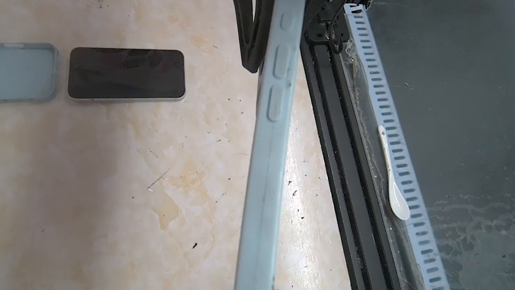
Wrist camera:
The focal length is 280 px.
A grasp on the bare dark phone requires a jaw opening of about 7.0 cm.
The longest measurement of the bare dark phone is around 14.8 cm.
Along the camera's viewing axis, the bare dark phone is 37.6 cm out.
